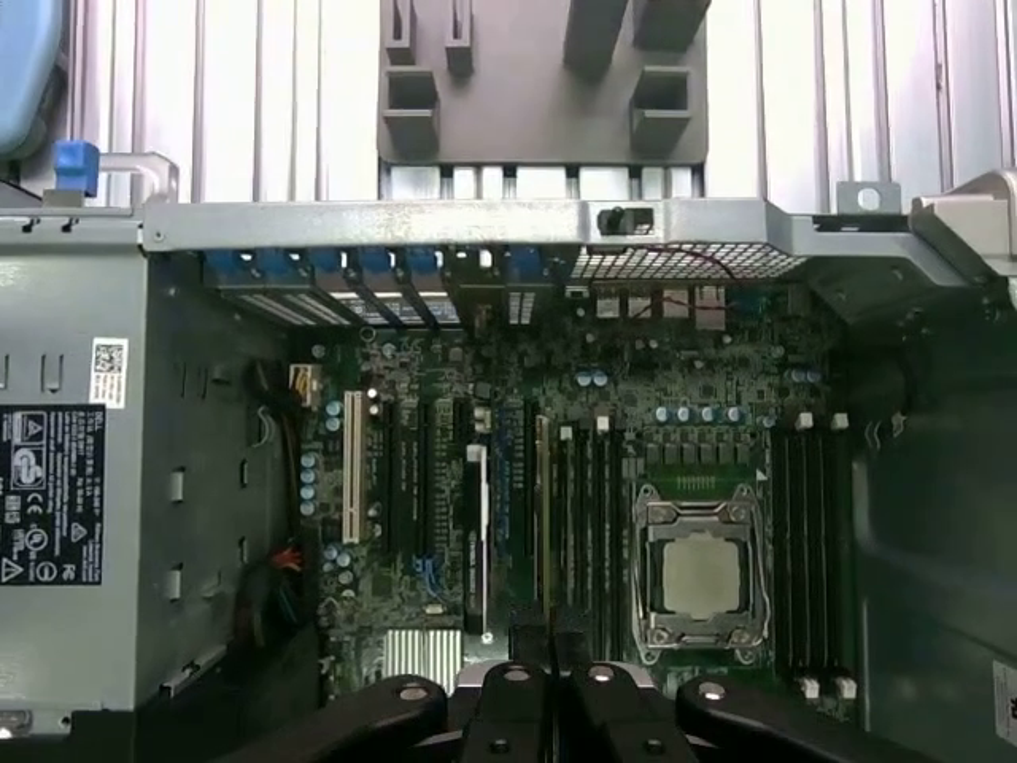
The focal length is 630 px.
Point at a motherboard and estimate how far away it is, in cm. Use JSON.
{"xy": [620, 464], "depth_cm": 36.6}
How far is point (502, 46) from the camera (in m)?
0.40
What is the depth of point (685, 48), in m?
0.40
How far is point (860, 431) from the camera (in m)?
0.36
